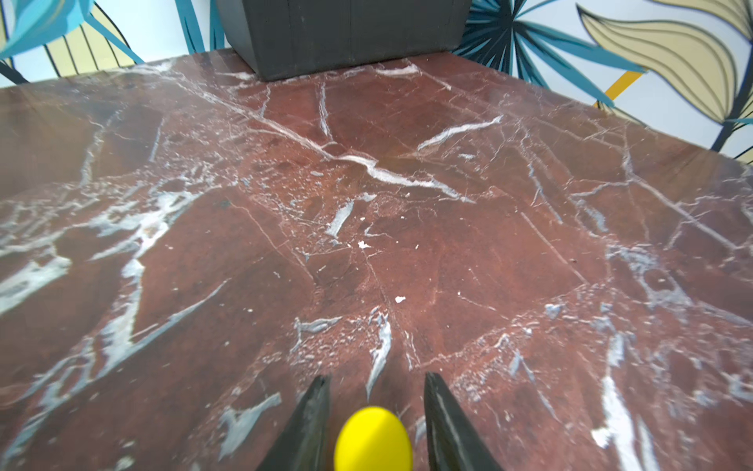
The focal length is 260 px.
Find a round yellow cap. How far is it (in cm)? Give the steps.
Location: (372, 437)
Edges: (337, 439), (409, 439)
Span in pixels = 409 - 337 = 72 px
True span ~ 2.4 cm
Depth = focal length * true span / span in pixels = 260 * 2.4 / 72 = 8.7 cm
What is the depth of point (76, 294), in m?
0.134
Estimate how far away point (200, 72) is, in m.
0.310
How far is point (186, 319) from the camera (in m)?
0.130
